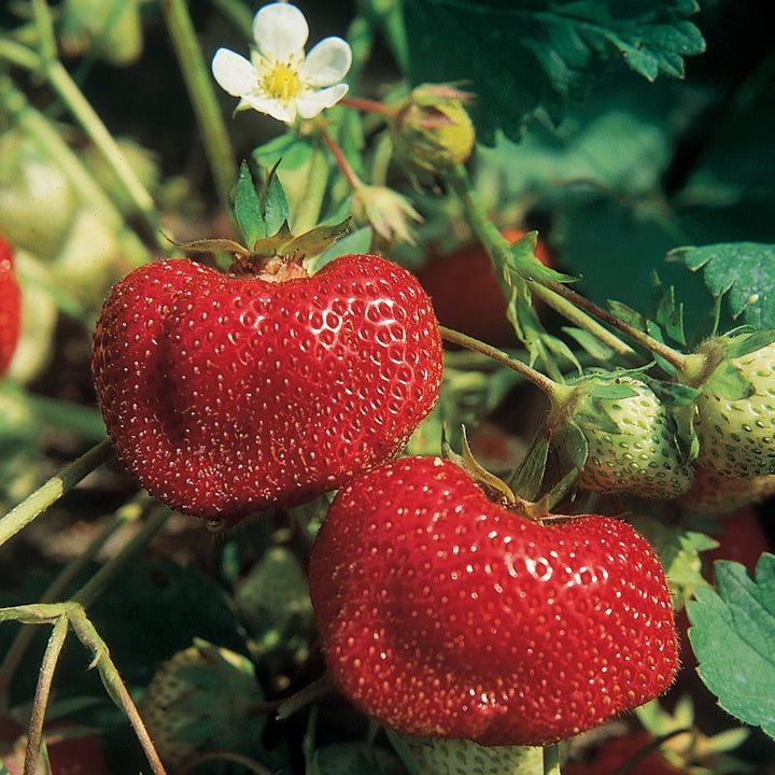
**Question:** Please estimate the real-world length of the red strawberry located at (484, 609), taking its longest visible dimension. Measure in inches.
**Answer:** 2.2 inches

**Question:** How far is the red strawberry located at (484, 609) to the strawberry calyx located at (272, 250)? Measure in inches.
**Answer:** 2.6 inches

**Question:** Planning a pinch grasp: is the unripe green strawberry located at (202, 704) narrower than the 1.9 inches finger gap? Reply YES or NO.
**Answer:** YES

